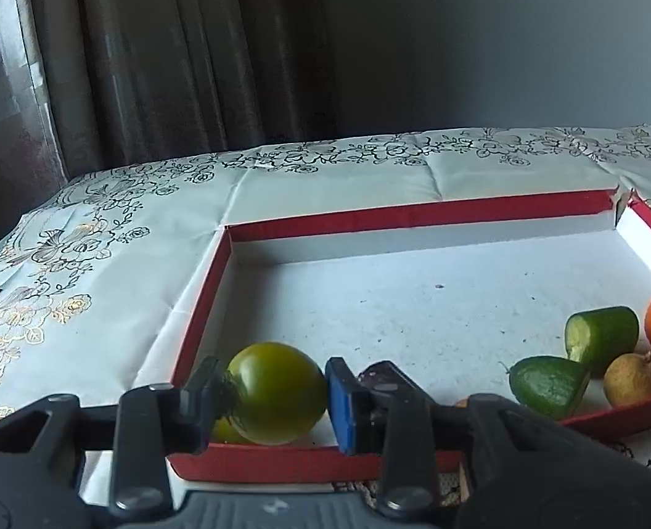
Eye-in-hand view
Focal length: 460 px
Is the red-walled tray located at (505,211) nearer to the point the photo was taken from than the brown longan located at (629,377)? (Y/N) N
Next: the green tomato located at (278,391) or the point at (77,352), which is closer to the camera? the green tomato located at (278,391)
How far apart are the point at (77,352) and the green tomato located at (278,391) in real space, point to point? around 20.5cm
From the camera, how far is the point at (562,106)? around 99.5cm
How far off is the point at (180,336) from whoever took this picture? around 28.0cm
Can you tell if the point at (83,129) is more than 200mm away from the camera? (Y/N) Y
